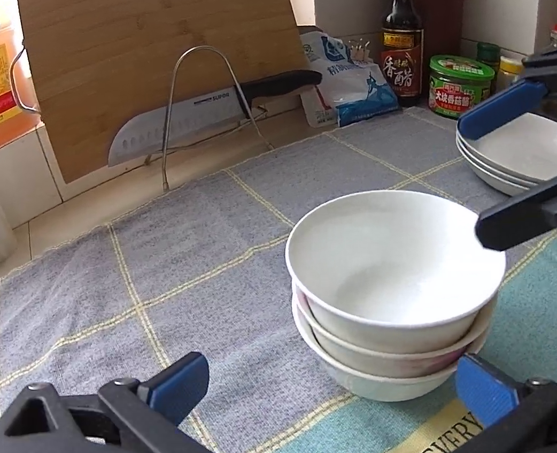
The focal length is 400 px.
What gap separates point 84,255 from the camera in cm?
35.8

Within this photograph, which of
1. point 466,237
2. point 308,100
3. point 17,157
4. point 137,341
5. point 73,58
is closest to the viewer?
point 466,237

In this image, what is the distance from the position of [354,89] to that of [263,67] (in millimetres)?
132

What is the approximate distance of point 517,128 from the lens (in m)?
0.421

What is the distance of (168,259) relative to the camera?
0.337 metres

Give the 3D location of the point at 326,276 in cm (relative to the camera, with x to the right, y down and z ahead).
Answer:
(2.7, 2.8, 21.8)

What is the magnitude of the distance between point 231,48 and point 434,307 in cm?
39.3

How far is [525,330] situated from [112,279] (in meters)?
0.328

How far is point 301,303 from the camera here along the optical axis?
0.185 metres

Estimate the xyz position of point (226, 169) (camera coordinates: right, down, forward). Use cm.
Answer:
(-6.1, -6.6, 45.9)

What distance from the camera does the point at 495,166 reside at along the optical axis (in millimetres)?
332

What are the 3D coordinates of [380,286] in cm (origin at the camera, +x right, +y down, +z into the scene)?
(6.0, 3.5, 22.7)

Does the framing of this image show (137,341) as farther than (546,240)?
No

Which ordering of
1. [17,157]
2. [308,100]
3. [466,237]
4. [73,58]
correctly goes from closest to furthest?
1. [466,237]
2. [73,58]
3. [17,157]
4. [308,100]

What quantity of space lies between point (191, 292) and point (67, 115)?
242 mm

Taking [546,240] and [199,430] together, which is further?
[546,240]

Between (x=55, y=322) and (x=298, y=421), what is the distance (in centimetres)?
21.7

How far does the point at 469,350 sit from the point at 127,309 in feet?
0.803

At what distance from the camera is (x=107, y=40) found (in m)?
0.378

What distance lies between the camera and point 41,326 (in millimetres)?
286

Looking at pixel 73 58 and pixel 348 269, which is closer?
pixel 348 269

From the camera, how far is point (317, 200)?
1.258 feet

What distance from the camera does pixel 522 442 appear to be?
0.194 ft
